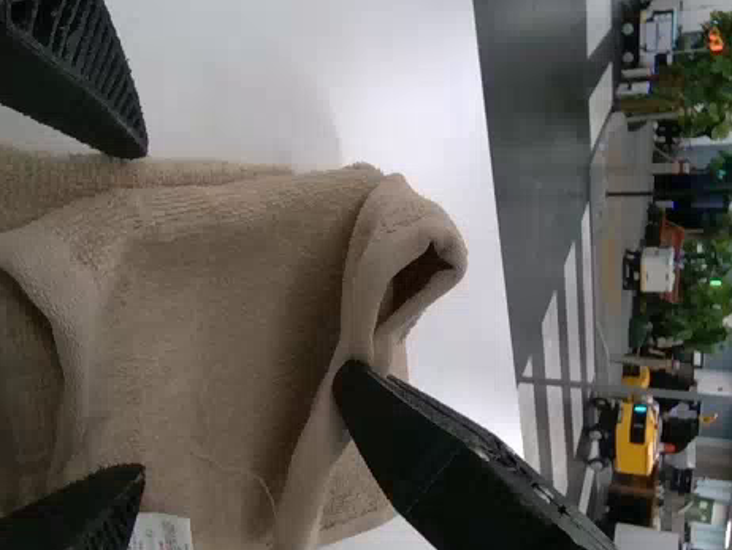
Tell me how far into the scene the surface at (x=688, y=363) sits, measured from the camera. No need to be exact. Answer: 10.62 m.
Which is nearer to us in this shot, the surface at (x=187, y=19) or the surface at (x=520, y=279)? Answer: The surface at (x=187, y=19).
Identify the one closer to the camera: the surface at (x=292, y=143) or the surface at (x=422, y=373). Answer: The surface at (x=292, y=143).
